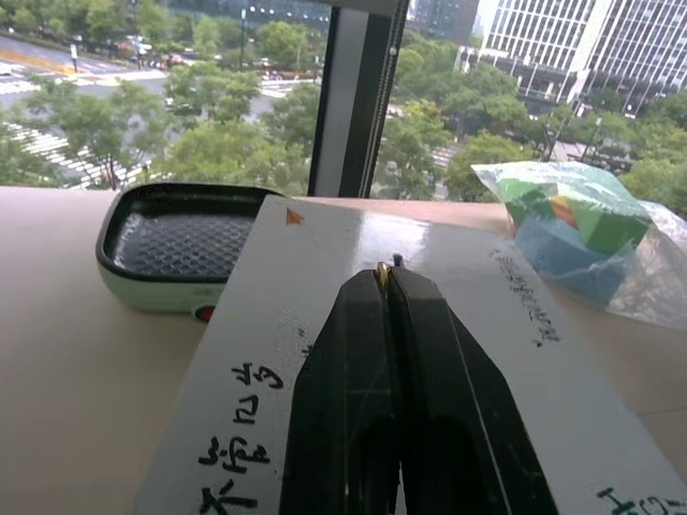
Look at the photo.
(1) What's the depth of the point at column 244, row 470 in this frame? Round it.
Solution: 8 cm
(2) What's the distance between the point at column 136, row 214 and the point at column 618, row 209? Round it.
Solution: 51 cm
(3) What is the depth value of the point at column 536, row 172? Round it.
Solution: 57 cm
